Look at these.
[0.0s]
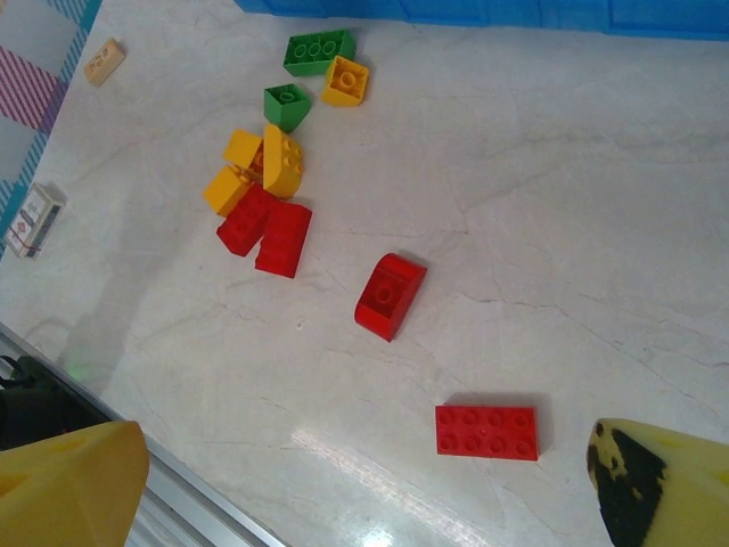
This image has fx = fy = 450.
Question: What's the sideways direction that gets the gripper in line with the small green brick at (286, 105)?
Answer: Left.

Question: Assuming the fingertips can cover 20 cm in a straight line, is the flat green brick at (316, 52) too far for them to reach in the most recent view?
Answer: Yes.

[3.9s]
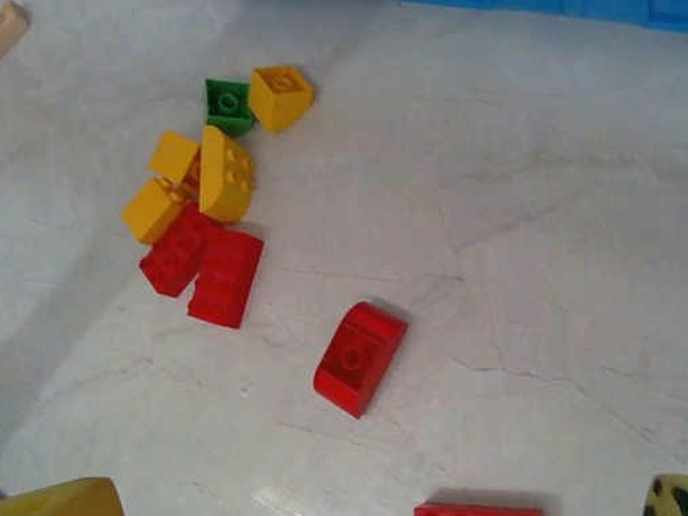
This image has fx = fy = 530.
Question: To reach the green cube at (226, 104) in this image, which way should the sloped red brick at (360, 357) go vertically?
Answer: Up.

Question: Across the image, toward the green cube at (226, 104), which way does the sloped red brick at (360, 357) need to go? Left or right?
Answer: Left.

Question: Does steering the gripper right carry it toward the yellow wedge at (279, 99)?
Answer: No.

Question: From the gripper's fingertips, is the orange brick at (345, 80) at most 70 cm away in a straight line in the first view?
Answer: Yes.

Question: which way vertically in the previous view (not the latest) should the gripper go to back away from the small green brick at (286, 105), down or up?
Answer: Down.

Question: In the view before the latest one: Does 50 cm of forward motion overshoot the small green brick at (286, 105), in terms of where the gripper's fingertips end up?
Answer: Yes.

